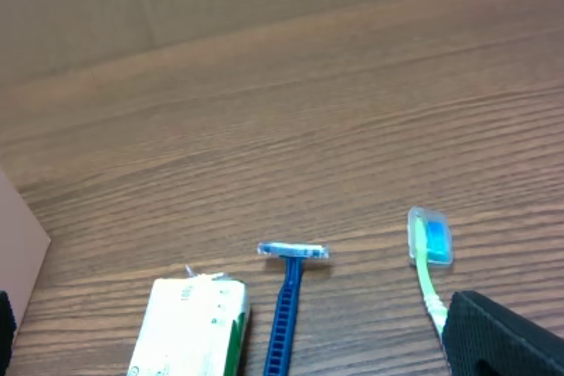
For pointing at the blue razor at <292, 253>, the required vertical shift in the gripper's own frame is down.
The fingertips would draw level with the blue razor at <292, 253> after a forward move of 0.16 meters.
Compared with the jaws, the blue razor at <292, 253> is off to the right.
